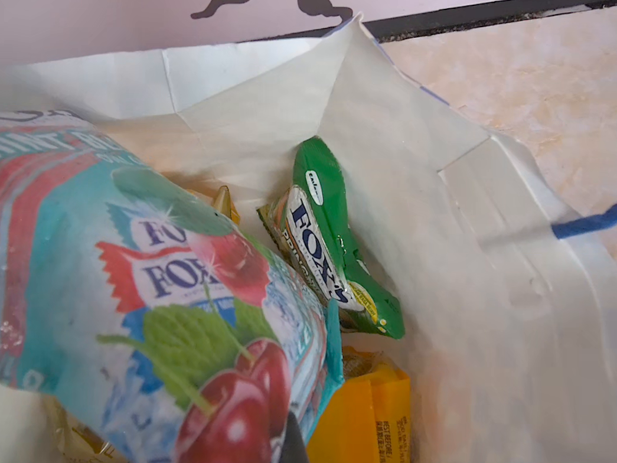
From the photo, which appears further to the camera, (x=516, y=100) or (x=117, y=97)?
(x=516, y=100)

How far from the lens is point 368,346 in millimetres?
306

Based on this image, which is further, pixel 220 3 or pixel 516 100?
pixel 516 100

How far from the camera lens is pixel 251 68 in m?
0.142

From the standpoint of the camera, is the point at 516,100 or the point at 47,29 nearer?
the point at 47,29

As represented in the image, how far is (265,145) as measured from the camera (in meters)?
0.251

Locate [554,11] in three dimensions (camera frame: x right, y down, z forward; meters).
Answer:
(0.299, -0.254, 0.514)

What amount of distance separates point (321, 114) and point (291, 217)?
0.082 m

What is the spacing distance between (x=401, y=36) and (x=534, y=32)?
15.3 centimetres

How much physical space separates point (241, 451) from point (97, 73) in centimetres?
12.7

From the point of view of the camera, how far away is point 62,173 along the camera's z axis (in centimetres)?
8.4

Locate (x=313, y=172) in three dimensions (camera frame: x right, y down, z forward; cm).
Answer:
(0.2, -3.8, 26.5)

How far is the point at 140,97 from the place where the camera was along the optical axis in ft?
0.464

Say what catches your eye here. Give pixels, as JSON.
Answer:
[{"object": "teal crinkly candy packet", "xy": [59, 269]}]

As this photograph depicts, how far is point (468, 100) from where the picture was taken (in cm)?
45.5

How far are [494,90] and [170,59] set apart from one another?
1.383 feet

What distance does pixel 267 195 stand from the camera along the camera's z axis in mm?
309

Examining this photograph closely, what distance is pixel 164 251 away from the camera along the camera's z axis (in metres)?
0.083
